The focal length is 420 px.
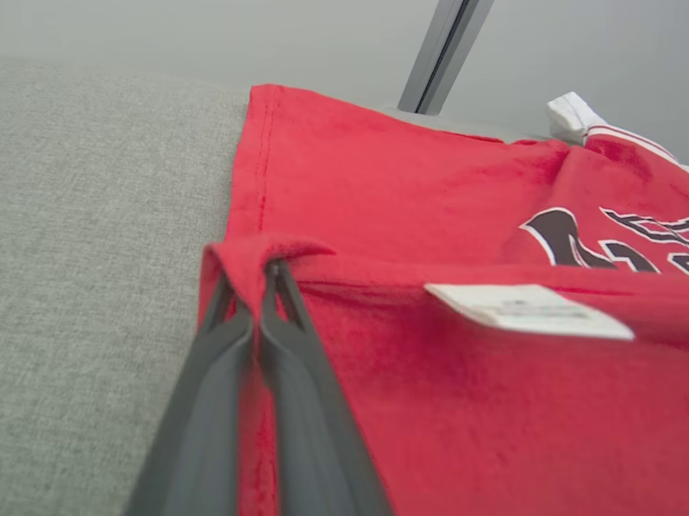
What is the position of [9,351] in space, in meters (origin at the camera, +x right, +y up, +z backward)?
(-0.105, -0.031, -0.118)

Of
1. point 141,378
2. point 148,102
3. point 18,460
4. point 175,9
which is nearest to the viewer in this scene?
point 18,460

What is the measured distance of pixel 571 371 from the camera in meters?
0.174

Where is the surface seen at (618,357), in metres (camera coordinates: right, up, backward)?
(0.105, -0.039, -0.184)

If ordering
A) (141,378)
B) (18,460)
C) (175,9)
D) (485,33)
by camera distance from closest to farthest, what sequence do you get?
1. (18,460)
2. (141,378)
3. (175,9)
4. (485,33)

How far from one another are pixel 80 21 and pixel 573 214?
60.0 centimetres

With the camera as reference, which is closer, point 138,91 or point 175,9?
point 138,91

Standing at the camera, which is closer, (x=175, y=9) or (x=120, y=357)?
(x=120, y=357)

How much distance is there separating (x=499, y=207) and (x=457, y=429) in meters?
0.139

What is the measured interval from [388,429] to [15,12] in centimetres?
67.0

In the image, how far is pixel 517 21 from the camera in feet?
1.853

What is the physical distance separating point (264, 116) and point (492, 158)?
0.146m

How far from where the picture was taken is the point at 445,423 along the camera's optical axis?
0.148 meters

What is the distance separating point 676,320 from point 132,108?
0.966ft

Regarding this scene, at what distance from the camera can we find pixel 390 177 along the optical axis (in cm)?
24.8

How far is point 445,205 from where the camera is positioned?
0.238 m

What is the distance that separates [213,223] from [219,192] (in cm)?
2.4

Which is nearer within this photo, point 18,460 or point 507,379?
point 18,460

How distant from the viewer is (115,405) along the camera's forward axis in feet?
0.387

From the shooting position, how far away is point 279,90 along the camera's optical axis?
28.2 centimetres

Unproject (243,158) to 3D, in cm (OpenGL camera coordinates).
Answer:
(-5.2, 5.3, -21.5)

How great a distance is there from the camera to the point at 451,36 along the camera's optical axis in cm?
57.2

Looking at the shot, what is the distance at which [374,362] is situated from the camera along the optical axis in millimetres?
153
